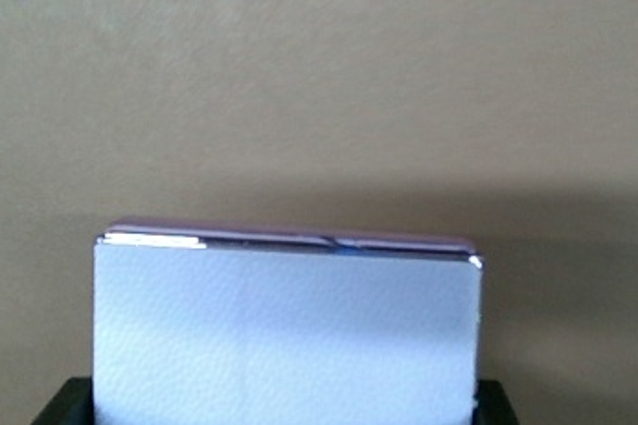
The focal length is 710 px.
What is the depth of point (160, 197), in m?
0.174
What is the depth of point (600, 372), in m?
0.170
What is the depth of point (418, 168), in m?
0.170
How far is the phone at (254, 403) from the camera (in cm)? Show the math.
Actual size ≈ 7.3 cm
Edge pixels: (94, 403), (473, 403)
Apparent size = 473 − 94 = 379 px
Depth = focal length × actual size ÷ apparent size = 710 × 7.3 ÷ 379 = 13.7 cm
